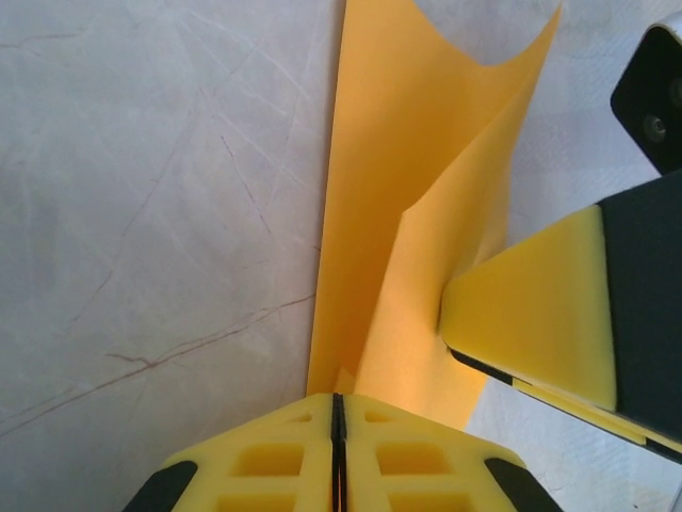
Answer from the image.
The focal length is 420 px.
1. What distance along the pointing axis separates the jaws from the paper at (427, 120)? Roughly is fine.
Approx. 0.06 meters.
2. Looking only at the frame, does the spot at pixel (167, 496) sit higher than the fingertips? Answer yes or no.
No.
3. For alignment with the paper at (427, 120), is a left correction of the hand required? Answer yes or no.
no
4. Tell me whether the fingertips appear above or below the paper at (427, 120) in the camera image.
Below.
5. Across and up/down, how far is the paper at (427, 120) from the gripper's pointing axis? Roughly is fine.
0.03 meters to the right / 0.05 meters up.
